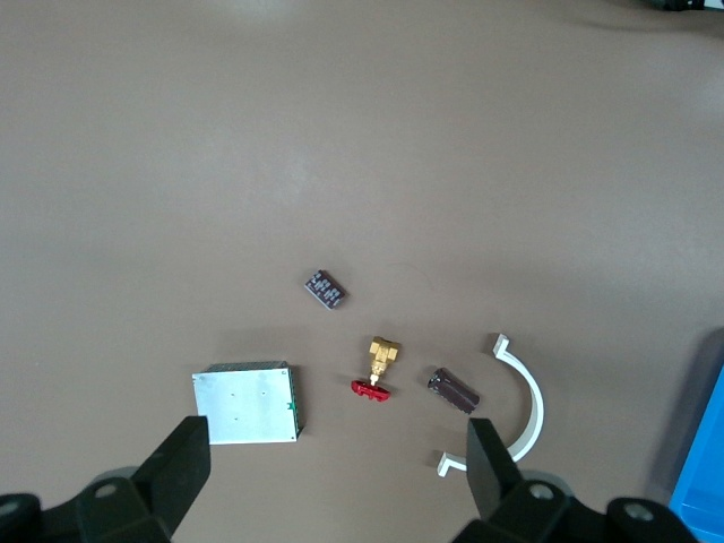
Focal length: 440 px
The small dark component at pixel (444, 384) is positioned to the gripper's right.
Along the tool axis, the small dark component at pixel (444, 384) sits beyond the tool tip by 0.378 m.
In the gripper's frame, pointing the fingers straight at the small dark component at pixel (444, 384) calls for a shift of 0.108 m to the right and 0.107 m down.
